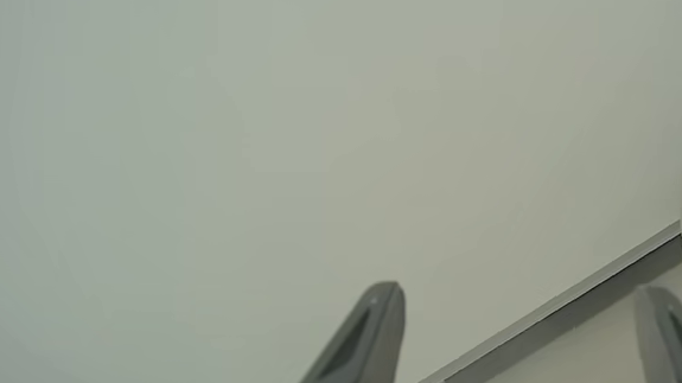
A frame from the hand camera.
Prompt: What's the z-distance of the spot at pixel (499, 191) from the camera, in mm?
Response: 675 millimetres.

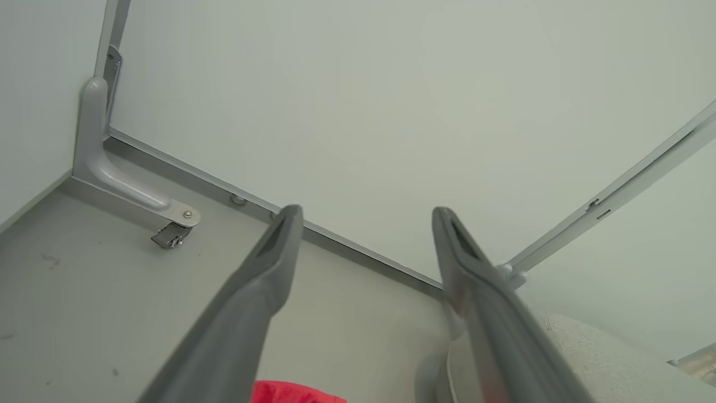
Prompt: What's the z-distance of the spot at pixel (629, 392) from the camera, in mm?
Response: 472 millimetres.

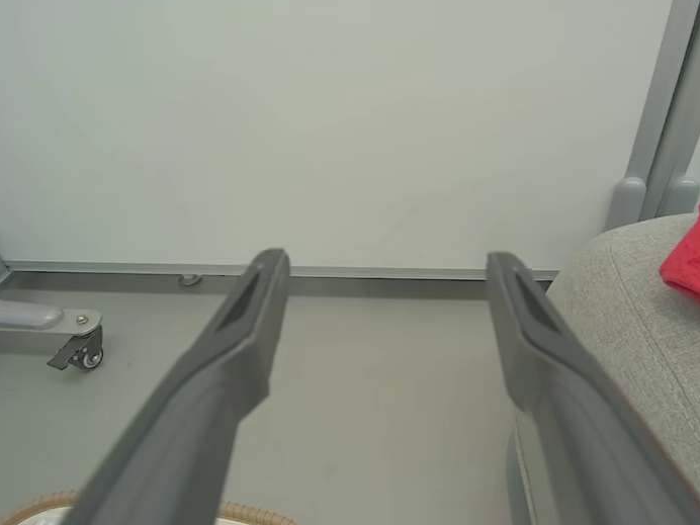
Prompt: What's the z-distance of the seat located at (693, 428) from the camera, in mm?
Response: 251 millimetres.

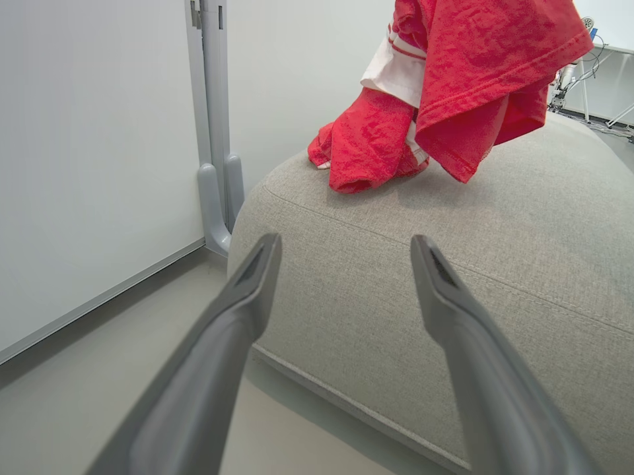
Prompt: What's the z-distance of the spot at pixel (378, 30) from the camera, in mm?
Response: 994 millimetres.

